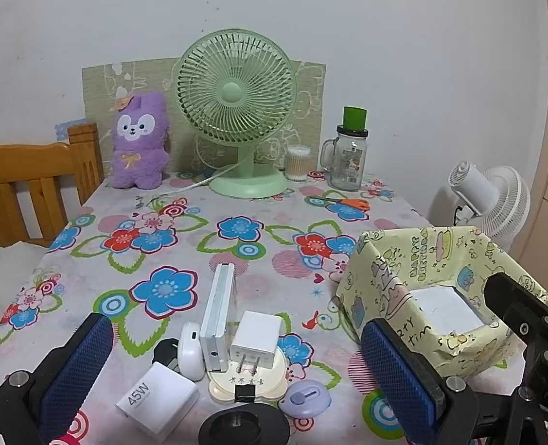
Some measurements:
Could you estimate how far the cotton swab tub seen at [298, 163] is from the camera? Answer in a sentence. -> The cotton swab tub seen at [298, 163] sits 687 mm from the camera.
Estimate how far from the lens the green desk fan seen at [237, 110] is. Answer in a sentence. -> The picture puts the green desk fan seen at [237, 110] at a depth of 473 mm.
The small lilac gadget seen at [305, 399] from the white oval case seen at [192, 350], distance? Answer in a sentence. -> The 3D distance between the small lilac gadget seen at [305, 399] and the white oval case seen at [192, 350] comes to 104 mm.
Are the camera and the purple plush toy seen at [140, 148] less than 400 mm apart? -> No
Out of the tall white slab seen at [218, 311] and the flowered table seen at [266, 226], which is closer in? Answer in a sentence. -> The tall white slab seen at [218, 311] and the flowered table seen at [266, 226] differ in depth, and the closer of them is the tall white slab.
